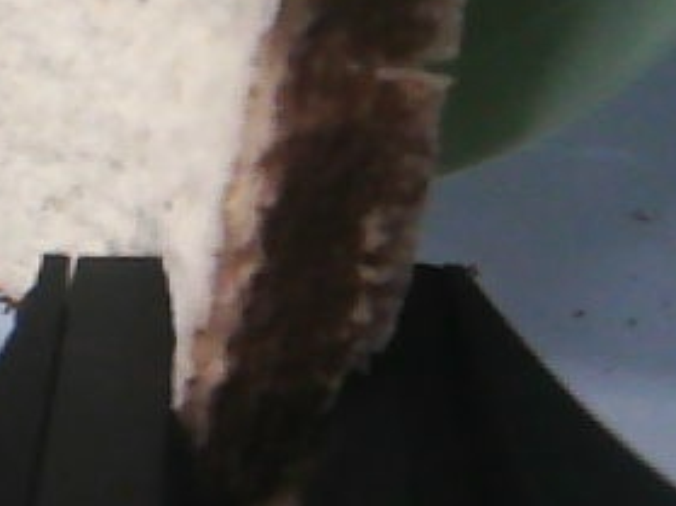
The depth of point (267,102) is 82 mm.
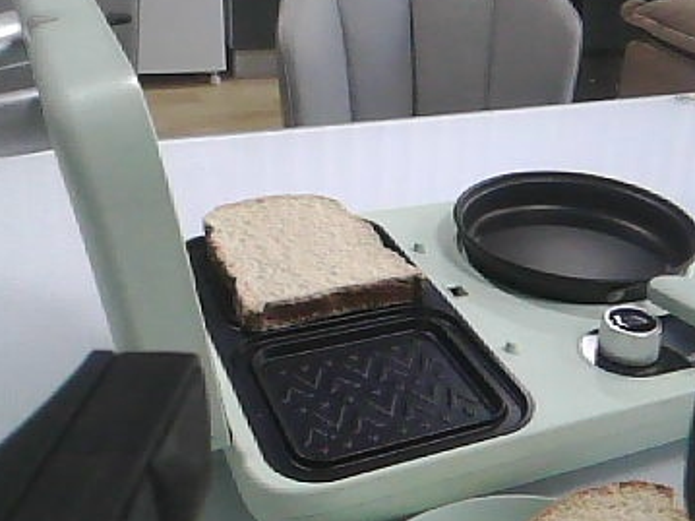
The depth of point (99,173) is 323 mm.
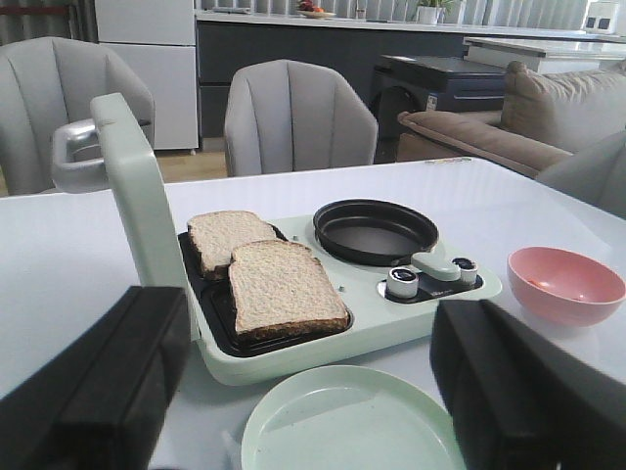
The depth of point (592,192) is 1043 mm.
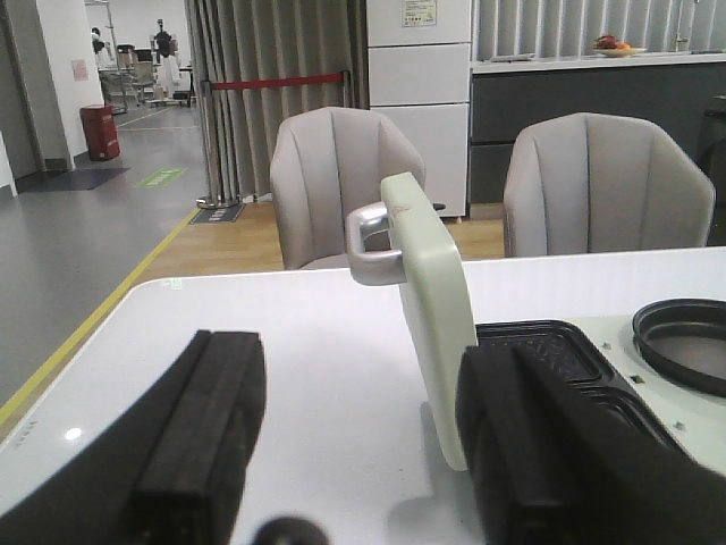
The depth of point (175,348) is 723 mm.
